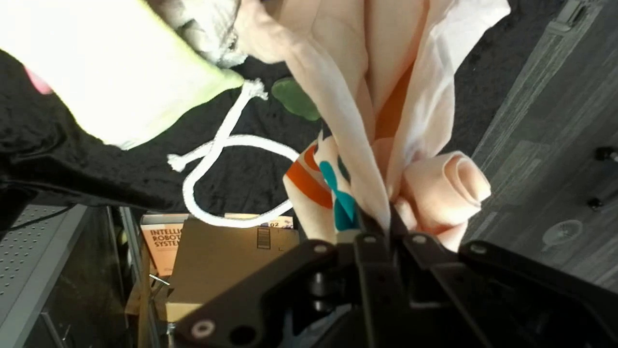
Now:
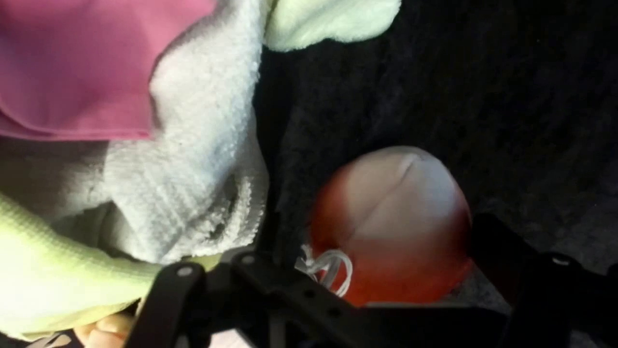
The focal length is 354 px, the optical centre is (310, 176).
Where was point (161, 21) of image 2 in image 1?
out of view
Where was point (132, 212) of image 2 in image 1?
[209, 23]
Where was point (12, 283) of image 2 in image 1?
[155, 73]
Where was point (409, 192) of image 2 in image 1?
out of view
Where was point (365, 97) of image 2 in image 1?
out of view
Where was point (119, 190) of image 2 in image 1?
[201, 12]
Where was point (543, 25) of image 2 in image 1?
out of view
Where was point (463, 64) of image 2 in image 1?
out of view
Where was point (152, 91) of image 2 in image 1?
out of view
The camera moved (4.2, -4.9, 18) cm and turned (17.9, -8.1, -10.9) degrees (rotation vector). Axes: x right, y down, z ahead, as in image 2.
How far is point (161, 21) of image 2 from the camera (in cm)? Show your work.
Same point in image 1: out of view, so can't triangulate
Depth by eye ≈ 11.4 cm
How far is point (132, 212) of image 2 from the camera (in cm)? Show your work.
Same point in image 1: (209, 23)
Lens distortion: small
Without the rotation = (209, 23) rotated by (-17.9, 8.1, 10.9) degrees = (285, 134)
Parallax in x = 285 − 132 = 153 px
Pixels from centre = 285 − 310 = -25 px
Depth = (focal length × move right − pixels from centre × move ahead) ÷ parallax = (354 × 4.2 − (-25) × 18) ÷ 153 = (1486.8 − (-450)) ÷ 153 = 1936.8 ÷ 153 = 12.7 cm
